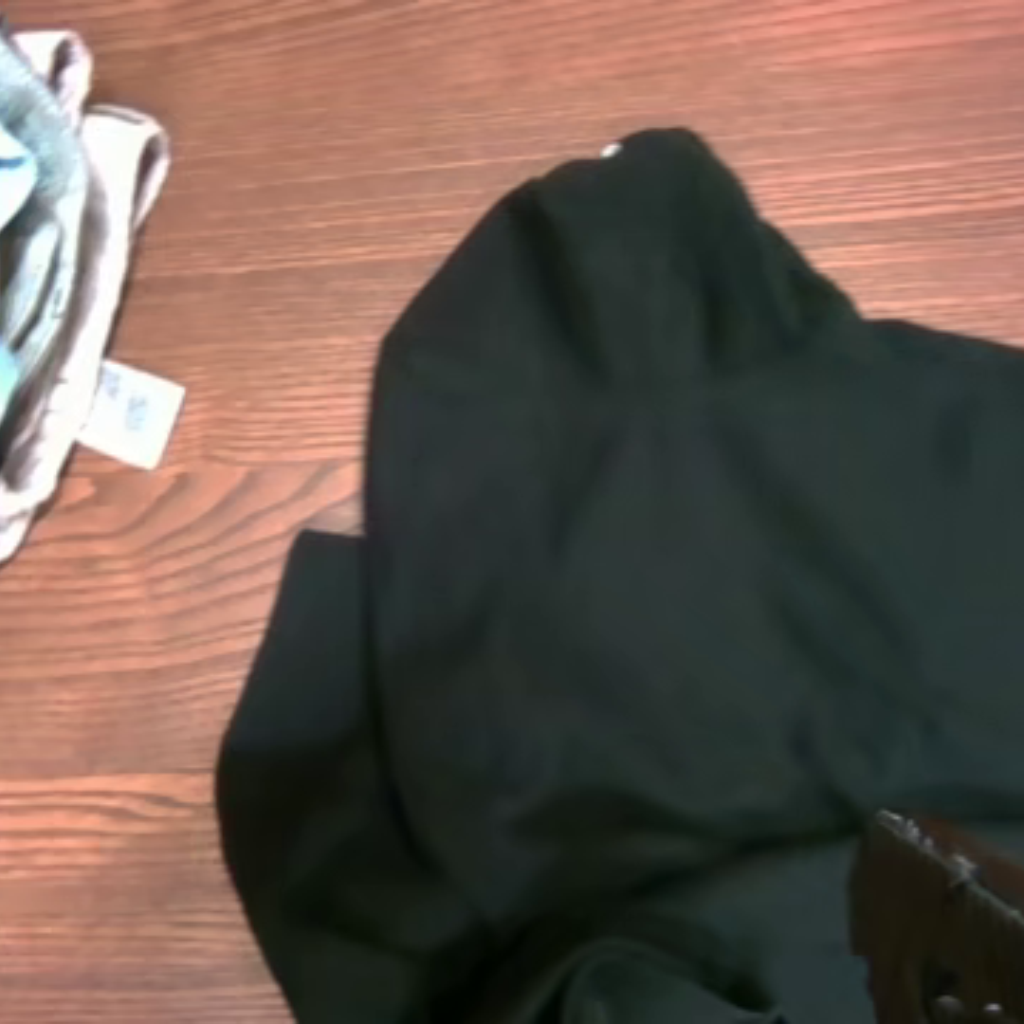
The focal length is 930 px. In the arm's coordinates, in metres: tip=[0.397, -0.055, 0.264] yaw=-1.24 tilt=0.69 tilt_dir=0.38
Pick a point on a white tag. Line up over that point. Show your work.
White tag: at (137, 402)
Where the gripper would land: (443, 764)
Error right in the picture ~ -0.130 m
Error up in the picture ~ 0.146 m
Picture right, in the arm's axes = (cos(yaw), sin(yaw)) = (cos(-1.24), sin(-1.24)) = (0.325, -0.946)
Picture up, in the arm's axes = (-sin(yaw), cos(yaw)) = (0.946, 0.325)
Move = error right * picture right + error up * picture up = -0.130 * (0.325, -0.946) + 0.146 * (0.946, 0.325) = (0.096, 0.170) m
New position = tip + move = (0.397, -0.055) + (0.096, 0.170) = (0.493, 0.115) m
Distance to move = sqrt(0.096**2 + 0.170**2) = 0.195 m
Lined up before the move (within 0.02 m)? 0.195 >= 0.02, so no
